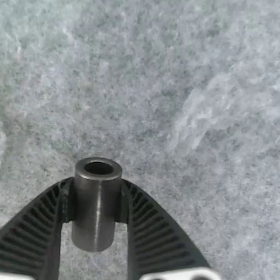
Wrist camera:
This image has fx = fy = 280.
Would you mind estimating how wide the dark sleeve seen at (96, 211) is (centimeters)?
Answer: 1.8 centimeters
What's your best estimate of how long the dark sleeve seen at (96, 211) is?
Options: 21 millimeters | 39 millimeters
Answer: 39 millimeters
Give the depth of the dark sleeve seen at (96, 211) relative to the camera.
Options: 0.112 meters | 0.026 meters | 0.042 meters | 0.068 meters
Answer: 0.112 meters
